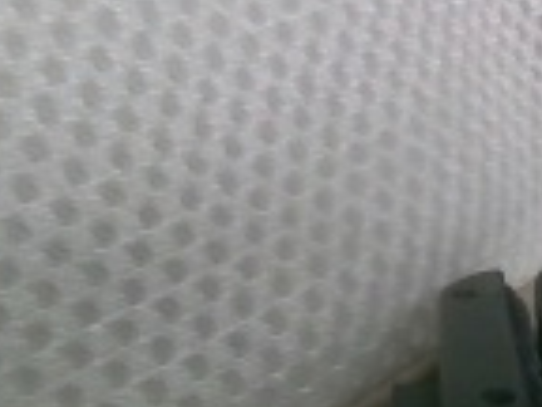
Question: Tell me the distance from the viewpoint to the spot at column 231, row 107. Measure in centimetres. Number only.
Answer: 11

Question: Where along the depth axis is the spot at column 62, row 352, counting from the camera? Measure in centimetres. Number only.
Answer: 10

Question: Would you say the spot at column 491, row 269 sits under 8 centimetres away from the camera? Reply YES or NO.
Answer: NO

